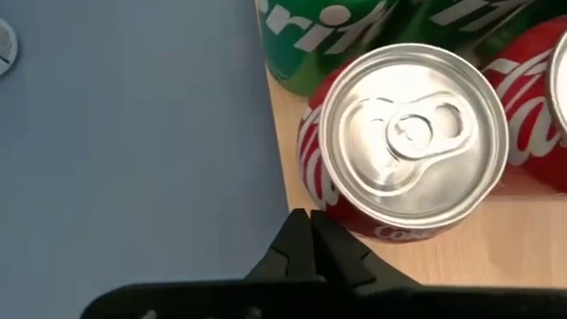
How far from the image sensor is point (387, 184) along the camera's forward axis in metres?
0.089

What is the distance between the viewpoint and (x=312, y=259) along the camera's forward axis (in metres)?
0.071

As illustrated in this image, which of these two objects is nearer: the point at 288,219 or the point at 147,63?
the point at 288,219

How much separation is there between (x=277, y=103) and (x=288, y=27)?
89mm

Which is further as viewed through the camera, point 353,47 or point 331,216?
point 353,47

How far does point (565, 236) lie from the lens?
20.5 cm

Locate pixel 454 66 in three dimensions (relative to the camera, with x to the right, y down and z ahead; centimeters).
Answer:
(4.9, -2.7, 9.3)

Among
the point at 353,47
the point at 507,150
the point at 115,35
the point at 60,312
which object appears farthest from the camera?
the point at 115,35

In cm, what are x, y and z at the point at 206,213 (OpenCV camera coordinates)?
(-5.9, 4.2, 24.7)

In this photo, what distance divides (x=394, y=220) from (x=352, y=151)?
0.072 feet

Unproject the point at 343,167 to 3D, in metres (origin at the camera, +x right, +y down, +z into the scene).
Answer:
(0.017, 0.002, 0.090)

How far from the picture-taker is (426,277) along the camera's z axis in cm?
20.0

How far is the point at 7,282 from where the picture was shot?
237 millimetres

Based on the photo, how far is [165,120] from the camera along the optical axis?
0.259 meters

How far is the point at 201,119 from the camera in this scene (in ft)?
0.850

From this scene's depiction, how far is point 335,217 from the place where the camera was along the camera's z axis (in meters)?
0.100

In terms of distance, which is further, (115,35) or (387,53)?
(115,35)

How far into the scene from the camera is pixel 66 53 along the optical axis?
267mm

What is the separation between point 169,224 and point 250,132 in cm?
9.5

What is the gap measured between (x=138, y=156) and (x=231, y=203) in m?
0.083

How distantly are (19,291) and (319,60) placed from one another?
0.272m

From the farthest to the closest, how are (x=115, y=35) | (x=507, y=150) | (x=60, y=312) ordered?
(x=115, y=35) > (x=60, y=312) > (x=507, y=150)

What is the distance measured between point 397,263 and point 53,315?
251 mm
